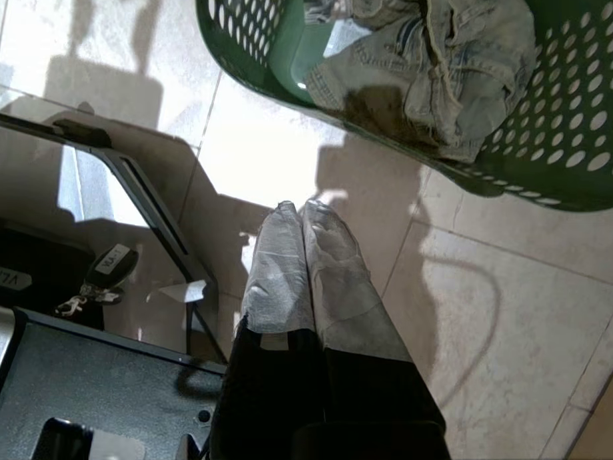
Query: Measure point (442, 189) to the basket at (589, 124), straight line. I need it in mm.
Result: 226mm
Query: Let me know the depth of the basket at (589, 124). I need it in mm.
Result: 443mm
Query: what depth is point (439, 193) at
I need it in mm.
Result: 651mm
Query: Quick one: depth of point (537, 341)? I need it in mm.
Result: 698mm
